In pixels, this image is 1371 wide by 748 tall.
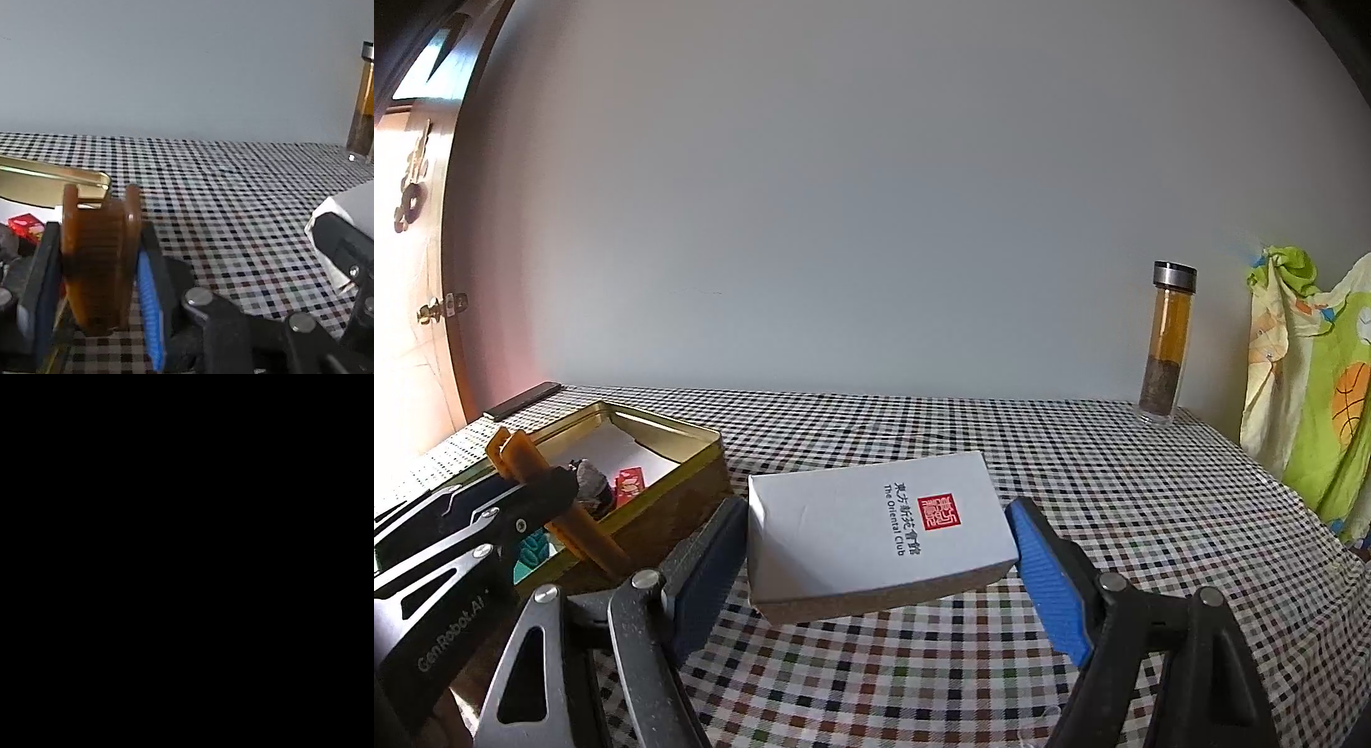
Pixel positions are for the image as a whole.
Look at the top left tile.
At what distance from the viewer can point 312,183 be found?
1.523ft

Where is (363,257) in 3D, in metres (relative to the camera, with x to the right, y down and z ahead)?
(0.073, 0.029, 0.125)

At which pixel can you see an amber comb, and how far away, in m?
[101,256], 0.111 m

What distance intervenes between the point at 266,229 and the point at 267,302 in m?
0.103

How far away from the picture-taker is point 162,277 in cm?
9.1

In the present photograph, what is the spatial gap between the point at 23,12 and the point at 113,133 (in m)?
0.224

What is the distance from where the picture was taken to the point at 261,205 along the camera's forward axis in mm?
381

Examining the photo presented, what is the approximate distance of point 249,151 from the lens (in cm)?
53.6

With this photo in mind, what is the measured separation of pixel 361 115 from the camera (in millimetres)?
564

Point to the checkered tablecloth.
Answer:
[220,188]

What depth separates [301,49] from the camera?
535mm

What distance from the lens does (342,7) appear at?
52.3cm

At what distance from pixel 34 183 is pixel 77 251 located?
193 millimetres

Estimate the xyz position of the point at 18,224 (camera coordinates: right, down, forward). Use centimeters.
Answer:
(-11.1, 2.8, 20.9)

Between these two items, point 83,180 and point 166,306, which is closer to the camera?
point 166,306

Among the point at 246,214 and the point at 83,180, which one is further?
the point at 246,214

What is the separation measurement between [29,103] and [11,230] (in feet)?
1.055

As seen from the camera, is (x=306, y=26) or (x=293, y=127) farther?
(x=293, y=127)

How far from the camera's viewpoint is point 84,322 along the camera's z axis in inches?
4.83
